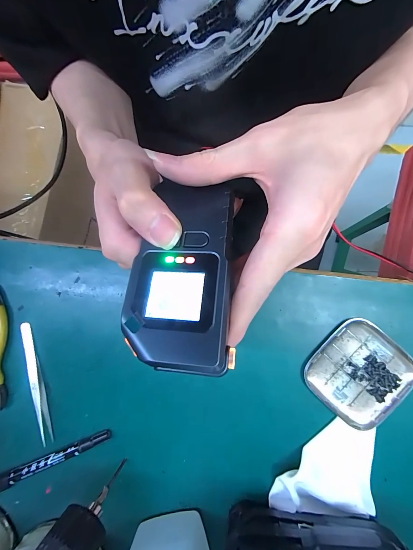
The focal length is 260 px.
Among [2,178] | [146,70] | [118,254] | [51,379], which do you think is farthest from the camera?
[2,178]

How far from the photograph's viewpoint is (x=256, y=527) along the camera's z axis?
0.18m

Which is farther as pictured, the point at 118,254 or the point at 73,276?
the point at 73,276

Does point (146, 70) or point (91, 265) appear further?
point (146, 70)

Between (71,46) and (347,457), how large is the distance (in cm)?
43.9

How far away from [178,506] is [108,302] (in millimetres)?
181

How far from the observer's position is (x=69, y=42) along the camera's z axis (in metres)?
0.24

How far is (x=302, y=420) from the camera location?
212mm

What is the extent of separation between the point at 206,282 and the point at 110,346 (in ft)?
0.47

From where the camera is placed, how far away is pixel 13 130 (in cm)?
73.1

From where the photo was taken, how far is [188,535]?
0.670 feet

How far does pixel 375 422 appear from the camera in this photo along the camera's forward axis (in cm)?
20.5

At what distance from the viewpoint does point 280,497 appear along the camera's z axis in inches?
8.02

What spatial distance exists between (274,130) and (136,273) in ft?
0.36

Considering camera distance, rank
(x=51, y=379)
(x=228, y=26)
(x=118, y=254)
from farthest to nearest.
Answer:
(x=51, y=379) → (x=228, y=26) → (x=118, y=254)

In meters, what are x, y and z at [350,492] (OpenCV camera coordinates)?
(0.110, 0.166, 0.196)

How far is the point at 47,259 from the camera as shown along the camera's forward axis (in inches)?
9.81

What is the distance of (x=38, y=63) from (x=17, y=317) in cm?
25.9

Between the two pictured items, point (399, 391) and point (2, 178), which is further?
point (2, 178)

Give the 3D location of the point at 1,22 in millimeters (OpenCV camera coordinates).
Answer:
(-184, -227, 231)

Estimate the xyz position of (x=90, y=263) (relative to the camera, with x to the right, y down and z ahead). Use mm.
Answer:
(-109, -11, 241)

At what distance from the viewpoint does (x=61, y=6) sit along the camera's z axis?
0.22 meters

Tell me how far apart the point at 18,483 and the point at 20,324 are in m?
0.13
